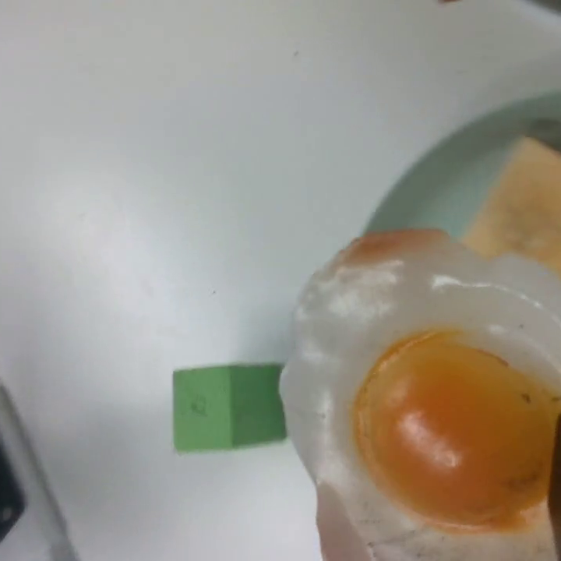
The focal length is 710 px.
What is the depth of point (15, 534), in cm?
41.0
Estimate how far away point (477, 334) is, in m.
0.129
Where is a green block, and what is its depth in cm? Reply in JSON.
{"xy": [227, 398], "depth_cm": 30.1}
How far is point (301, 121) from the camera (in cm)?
33.3
